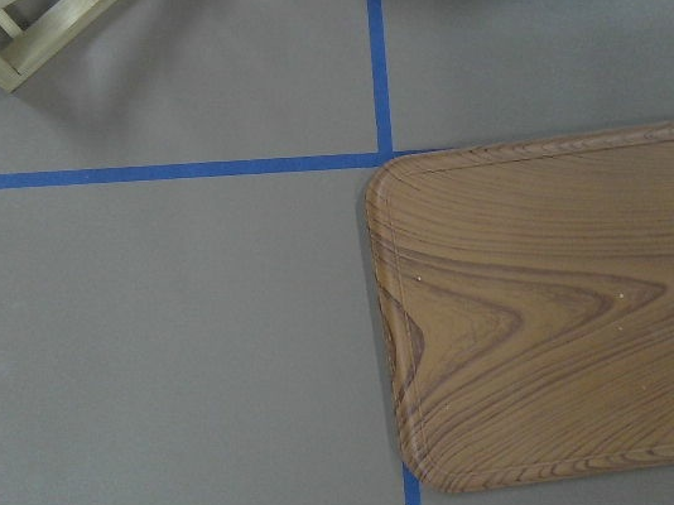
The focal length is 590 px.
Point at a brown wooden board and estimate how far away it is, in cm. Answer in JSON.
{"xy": [524, 256], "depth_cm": 38.1}
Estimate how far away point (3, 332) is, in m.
0.39
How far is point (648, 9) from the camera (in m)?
0.41
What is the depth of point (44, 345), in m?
0.39
